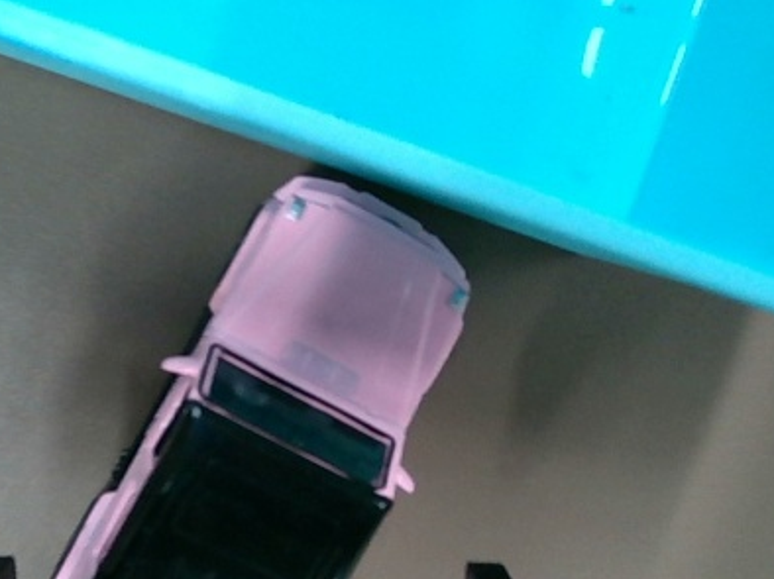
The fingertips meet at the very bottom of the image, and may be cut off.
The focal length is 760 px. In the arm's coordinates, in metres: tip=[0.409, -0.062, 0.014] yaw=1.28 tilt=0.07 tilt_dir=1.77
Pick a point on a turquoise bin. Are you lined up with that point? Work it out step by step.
Turquoise bin: at (745, 32)
Going straight down, the gripper lands at: (247, 577)
Gap right in the image ≈ 0.109 m
Gap up in the image ≈ 0.116 m
Image right, in the arm's axes = (cos(yaw), sin(yaw)) = (cos(1.28), sin(1.28)) = (0.287, 0.958)
Image up, in the arm's axes = (-sin(yaw), cos(yaw)) = (-0.958, 0.287)
Move = gap right × image right + gap up × image up = 0.109 × (0.287, 0.958) + 0.116 × (-0.958, 0.287) = (-0.080, 0.138) m
Target = tip + move = (0.409, -0.062) + (-0.080, 0.138) = (0.329, 0.076) m
Length of the move = √((-0.080)² + 0.138²) = 0.160 m
Lined up (within 0.02 m)? 0.160 ≥ 0.02, so no
